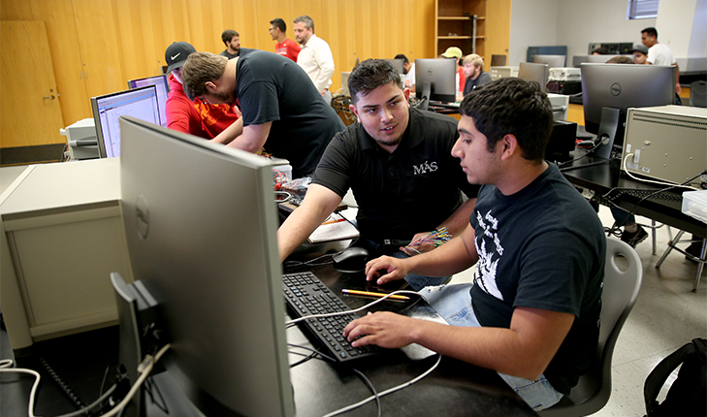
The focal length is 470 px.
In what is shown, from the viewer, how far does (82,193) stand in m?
1.03

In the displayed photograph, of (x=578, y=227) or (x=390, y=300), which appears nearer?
(x=578, y=227)

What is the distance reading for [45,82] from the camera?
6.16m

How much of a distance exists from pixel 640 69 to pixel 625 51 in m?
6.97

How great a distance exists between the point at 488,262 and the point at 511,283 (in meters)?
0.10

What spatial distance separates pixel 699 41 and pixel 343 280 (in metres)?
8.04

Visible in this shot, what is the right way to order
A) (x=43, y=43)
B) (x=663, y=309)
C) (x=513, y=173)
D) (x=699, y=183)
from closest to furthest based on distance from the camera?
(x=513, y=173) → (x=699, y=183) → (x=663, y=309) → (x=43, y=43)

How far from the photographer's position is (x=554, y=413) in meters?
1.09

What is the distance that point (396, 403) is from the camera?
819 millimetres

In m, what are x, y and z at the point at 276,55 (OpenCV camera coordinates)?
(-0.37, -0.73, 2.26)

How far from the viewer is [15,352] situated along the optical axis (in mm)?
995

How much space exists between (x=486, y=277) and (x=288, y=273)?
0.54 m

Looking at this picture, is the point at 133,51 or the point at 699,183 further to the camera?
the point at 133,51

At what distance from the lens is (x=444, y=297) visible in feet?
4.63

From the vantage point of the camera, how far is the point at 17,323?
0.98 m

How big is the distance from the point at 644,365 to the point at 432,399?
5.33ft

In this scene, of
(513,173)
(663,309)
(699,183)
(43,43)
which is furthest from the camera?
(43,43)

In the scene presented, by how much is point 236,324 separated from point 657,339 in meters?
2.27

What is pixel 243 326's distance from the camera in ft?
1.74

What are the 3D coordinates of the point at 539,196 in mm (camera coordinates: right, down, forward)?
(396, -26, 1008)

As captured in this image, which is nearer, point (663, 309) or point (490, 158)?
point (490, 158)

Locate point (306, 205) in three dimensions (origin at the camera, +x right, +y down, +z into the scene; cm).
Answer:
(-15, -1, 155)

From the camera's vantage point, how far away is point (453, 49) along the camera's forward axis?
6.04m
